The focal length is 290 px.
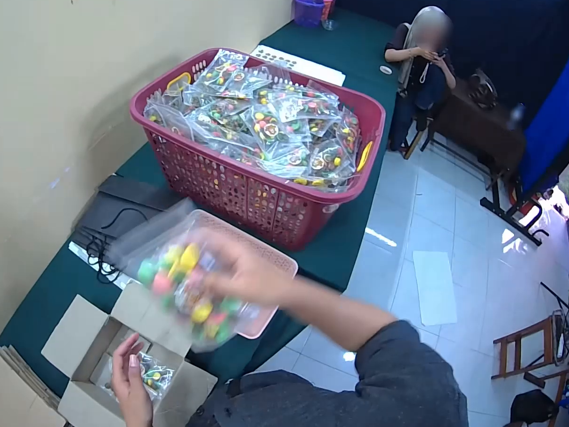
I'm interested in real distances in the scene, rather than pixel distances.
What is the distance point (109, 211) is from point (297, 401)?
2.480 feet

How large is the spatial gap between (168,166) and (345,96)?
0.538m

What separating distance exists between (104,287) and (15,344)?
366 mm

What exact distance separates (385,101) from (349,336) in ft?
4.382

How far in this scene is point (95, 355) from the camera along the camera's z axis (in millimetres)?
526

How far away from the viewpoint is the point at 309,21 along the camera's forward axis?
1.752m

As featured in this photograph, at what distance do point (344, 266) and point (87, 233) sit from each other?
0.762 m

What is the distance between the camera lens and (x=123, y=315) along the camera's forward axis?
557 millimetres

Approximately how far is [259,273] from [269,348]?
463mm

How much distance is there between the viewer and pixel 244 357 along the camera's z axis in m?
0.643

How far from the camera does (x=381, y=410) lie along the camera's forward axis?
0.215 m

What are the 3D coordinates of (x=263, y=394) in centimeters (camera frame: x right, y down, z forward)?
(-1.6, 23.2, 31.7)

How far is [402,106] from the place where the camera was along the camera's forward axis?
2.057 m

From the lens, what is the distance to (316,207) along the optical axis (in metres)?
0.621

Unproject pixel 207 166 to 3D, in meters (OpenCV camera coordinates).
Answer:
(-0.165, -0.100, 0.598)

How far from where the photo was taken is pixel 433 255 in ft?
6.189

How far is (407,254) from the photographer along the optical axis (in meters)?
1.881

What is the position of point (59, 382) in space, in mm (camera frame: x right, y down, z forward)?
(-579, 484, 503)
